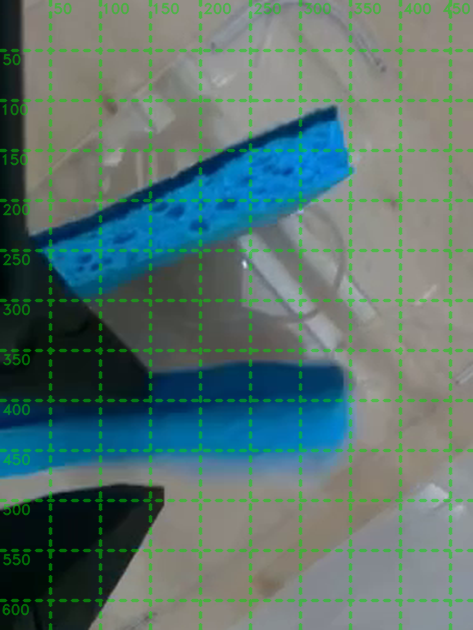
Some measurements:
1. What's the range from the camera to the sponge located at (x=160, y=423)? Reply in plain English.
From the lens, the sponge located at (x=160, y=423) is about 10.8 cm away.
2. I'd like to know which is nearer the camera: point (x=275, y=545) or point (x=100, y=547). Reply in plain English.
Looking at point (x=275, y=545) and point (x=100, y=547), what sits nearer the lens is point (x=100, y=547).
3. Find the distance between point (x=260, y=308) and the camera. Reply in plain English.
From where the picture was taken, point (x=260, y=308) is about 19.0 cm away.
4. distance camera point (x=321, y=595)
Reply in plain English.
The depth of point (x=321, y=595) is 20.0 cm.
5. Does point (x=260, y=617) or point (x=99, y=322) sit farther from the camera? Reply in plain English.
For point (x=260, y=617) versus point (x=99, y=322), the deeper object is point (x=260, y=617).
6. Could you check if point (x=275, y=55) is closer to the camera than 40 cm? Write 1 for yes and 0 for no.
1
